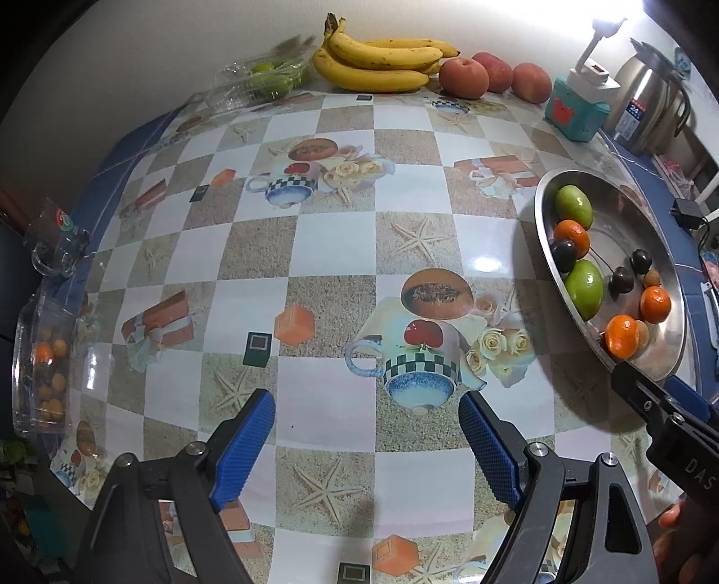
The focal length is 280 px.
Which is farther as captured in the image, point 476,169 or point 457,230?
point 476,169

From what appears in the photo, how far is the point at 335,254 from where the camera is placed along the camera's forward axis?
0.689 feet

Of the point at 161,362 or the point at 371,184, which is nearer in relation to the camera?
the point at 161,362

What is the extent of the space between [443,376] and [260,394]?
0.393 ft

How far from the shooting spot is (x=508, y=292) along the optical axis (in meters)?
0.194

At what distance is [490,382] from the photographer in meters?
0.173

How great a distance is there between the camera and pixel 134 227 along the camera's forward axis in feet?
0.803

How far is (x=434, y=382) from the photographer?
175 mm

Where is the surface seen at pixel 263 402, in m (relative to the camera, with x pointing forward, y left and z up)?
(0.101, 0.040, -0.034)

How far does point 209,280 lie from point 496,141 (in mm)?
343

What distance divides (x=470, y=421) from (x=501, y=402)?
0.090m

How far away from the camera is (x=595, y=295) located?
155mm

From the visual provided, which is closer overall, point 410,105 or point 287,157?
point 287,157

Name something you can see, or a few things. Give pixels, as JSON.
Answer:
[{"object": "glass mug", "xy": [56, 242]}]

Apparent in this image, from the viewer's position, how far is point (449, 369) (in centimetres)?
17.7

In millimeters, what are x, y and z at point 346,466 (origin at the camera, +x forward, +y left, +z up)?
(160, 12, -97)

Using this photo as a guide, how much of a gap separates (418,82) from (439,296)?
0.321 m

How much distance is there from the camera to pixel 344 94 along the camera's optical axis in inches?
11.67
